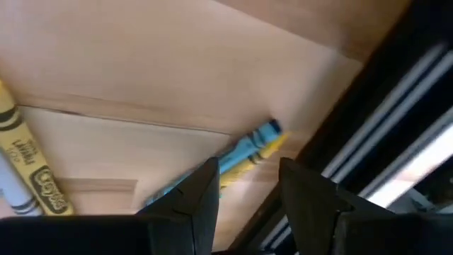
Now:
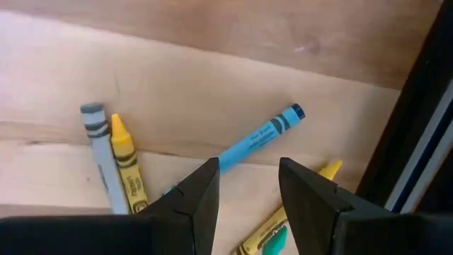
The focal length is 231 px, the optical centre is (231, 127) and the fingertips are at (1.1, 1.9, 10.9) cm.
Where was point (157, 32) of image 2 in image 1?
out of view
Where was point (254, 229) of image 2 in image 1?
[174, 179]
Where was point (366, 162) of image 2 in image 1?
[312, 130]
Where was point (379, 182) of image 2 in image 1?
[320, 151]
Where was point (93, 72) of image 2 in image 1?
out of view
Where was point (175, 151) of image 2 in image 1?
[80, 110]
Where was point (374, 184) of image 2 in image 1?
[316, 153]
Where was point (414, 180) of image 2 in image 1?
[353, 152]
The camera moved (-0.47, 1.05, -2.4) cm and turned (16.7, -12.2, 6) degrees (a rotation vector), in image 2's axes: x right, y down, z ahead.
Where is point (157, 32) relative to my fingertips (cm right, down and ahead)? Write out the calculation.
Match in image 1: out of view, so can't triangulate
Estimated depth: about 9.3 cm
Right of the camera = (x - centre x) * depth / focal length = (157 - 231) * 9.3 / 231 = -3.0 cm
Down from the camera = (y - centre y) * depth / focal length = (32 - 127) * 9.3 / 231 = -3.8 cm
From the fingertips = (right, down, depth) - fingertips = (-3.0, -3.8, 9.3) - (1.1, 1.9, 10.9) = (-4.1, -5.7, -1.6) cm
Between the fingers? no
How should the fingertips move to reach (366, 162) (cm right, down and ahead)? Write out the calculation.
Match in image 1: (312, 130)
Lens distortion: small
Without the rotation = (312, 130) rotated by (-16.7, 12.2, -6) degrees = (382, 191)
Disparity in y = 191 - 162 = 29 px
Pixels from centre = 191 - 127 = 64 px
Depth = (focal length * move down - pixels from centre * move ahead) / disparity = (231 * 1.05 - 64 * (-2.4)) / 29 = (242.55 - (-153.6)) / 29 = 396.15 / 29 = 13.7 cm
Right of the camera = (x - centre x) * depth / focal length = (366 - 231) * 13.7 / 231 = 8.0 cm
Down from the camera = (y - centre y) * depth / focal length = (162 - 127) * 13.7 / 231 = 2.1 cm
From the fingertips = (right, down, depth) - fingertips = (8.0, 2.1, 13.7) - (1.1, 1.9, 10.9) = (6.9, 0.2, 2.8) cm
Between the fingers? no
